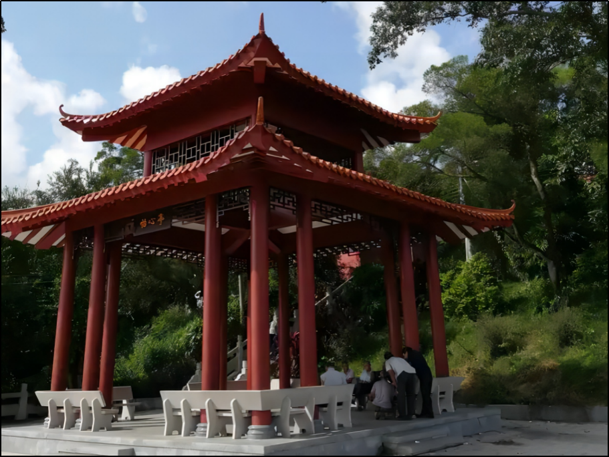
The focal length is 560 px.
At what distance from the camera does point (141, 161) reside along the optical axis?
2866 cm

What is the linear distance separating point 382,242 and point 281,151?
178 inches

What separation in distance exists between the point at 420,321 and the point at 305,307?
13.6m

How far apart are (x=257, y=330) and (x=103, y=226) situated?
13.8ft

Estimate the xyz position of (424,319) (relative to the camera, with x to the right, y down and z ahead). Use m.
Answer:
(4.47, 3.37, 20.67)

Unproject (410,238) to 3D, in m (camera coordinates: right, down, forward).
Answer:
(2.17, 0.21, 11.36)

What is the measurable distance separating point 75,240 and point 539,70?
1190 cm

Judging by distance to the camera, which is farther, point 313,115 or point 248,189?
point 313,115

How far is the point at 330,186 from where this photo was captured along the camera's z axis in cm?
890

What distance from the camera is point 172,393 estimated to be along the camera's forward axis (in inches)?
291

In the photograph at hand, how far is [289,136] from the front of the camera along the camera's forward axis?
403 inches

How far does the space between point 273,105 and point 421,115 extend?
15.6m

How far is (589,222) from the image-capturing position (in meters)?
17.7

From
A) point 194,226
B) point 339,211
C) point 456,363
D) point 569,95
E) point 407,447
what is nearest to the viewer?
point 407,447

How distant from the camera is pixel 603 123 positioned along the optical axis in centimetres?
1316

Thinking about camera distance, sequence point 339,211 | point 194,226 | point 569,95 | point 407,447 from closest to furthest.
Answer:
point 407,447, point 339,211, point 194,226, point 569,95

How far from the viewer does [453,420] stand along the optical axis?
893cm

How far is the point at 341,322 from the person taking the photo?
20.7 m

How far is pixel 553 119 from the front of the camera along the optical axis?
19000mm

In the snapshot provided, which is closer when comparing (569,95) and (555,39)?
(555,39)

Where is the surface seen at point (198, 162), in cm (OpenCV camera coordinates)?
(-142, -89, 743)

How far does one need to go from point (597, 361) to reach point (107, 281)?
1127 cm

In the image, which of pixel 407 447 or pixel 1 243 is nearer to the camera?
pixel 407 447
